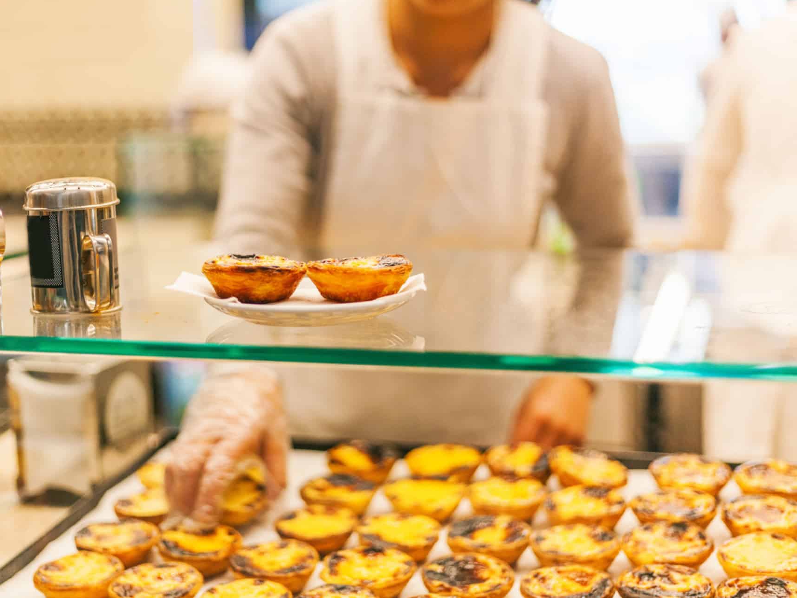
measured depth of the white plate at (299, 304):
37.0 in
d(the metal sugar shaker at (72, 246), the white plate at (299, 304)):
6.7 in
distance from camera to the custard tart at (360, 276):
37.2 in
3D distance between the custard tart at (360, 276) and pixel (218, 310):
4.1 in
depth at the metal sugar shaker at (72, 246):
37.8 in
